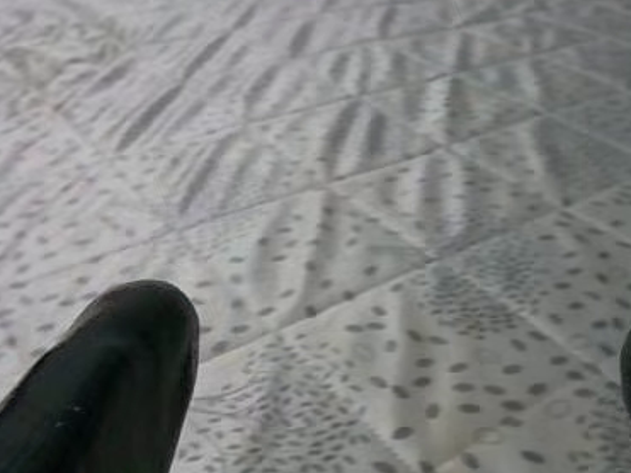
<question>depth of the spot at pixel <548, 353>
(in cm) Number only.</question>
<answer>30.3</answer>
<question>Give me the range from the camera to the spot at pixel <335, 196>. (in cm) Number only.</question>
<answer>42.0</answer>
<question>The spot at pixel <366, 460> or the spot at pixel <354, 7>: which one is nearer the camera?</question>
<answer>spot at pixel <366, 460></answer>
<question>Compare the depth of the spot at pixel <555, 392> and the spot at pixel <594, 39>; which is closer to the camera?</question>
<answer>spot at pixel <555, 392></answer>
<question>Length of the straight line joining the spot at pixel <223, 400> and the spot at pixel <555, 392> (cm)? Number only.</question>
<answer>14.1</answer>
